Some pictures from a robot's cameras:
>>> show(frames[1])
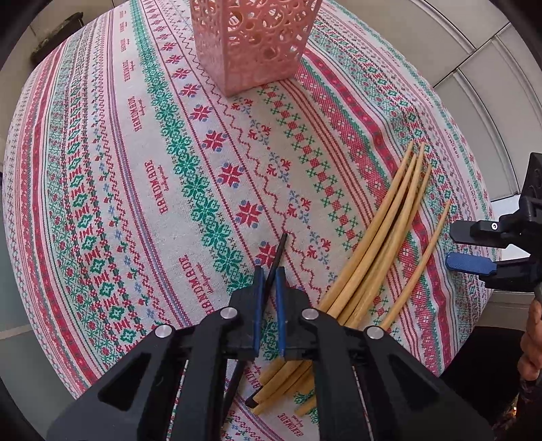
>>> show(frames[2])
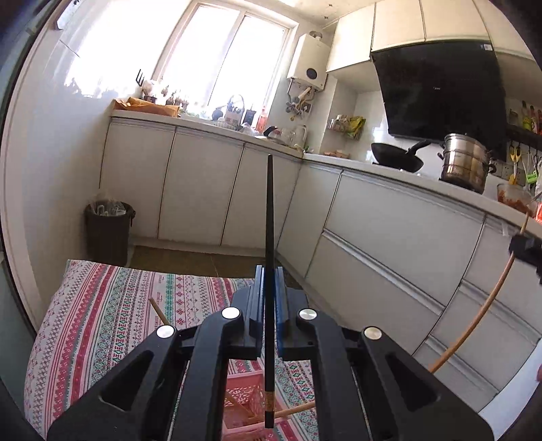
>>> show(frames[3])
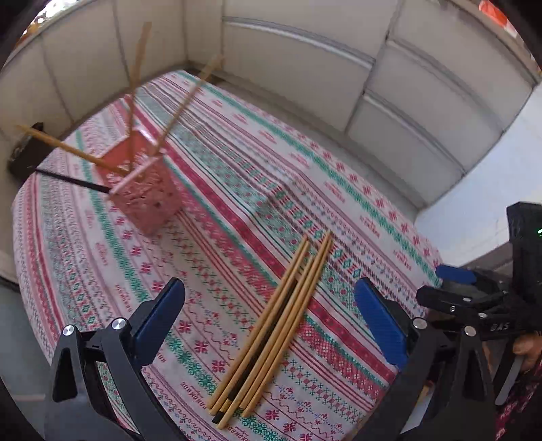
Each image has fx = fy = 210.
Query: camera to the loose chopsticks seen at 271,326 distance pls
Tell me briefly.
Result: Close to 8.5 in.
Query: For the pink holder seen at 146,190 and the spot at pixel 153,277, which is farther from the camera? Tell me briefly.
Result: The spot at pixel 153,277, I'd say.
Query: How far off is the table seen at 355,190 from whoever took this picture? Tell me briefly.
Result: 12.5 in, roughly.
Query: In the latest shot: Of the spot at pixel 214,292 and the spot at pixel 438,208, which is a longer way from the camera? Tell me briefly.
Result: The spot at pixel 438,208 lies farther out.
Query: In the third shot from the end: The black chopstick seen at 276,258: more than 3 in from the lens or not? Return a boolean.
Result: True
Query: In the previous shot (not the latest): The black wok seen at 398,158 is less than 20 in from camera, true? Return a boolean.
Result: False
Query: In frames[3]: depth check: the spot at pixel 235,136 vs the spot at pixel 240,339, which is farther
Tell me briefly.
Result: The spot at pixel 235,136 is further.
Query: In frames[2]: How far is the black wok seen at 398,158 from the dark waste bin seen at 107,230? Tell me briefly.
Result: About 56.9 in.
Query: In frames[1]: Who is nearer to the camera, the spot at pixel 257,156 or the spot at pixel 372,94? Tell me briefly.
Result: The spot at pixel 257,156 is nearer the lens.
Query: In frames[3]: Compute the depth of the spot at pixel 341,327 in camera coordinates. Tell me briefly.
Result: About 8.8 in.
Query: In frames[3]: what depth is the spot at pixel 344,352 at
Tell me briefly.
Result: About 8.2 in.
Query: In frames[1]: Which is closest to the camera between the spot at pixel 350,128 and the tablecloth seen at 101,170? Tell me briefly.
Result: It looks like the tablecloth seen at 101,170 is nearer.
